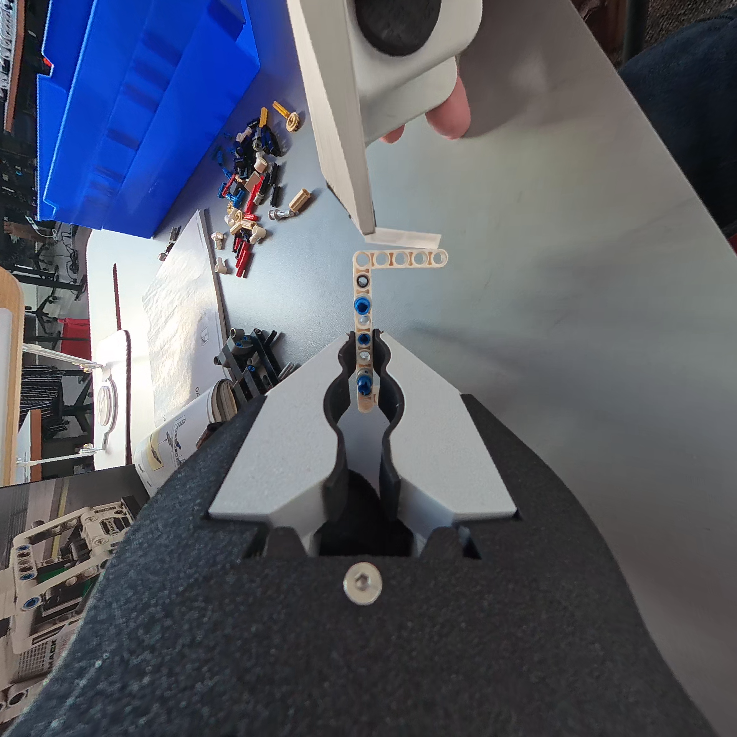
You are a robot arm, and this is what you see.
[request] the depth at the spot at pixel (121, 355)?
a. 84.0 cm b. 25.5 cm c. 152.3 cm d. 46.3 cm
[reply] d
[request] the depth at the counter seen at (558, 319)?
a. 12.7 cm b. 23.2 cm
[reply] a
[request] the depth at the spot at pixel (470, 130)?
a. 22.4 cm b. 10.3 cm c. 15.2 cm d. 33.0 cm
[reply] c
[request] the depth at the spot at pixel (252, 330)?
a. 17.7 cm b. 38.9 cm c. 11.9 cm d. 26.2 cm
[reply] d
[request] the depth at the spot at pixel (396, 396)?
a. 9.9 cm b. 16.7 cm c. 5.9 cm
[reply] a
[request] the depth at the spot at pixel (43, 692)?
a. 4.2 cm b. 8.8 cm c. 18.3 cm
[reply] a
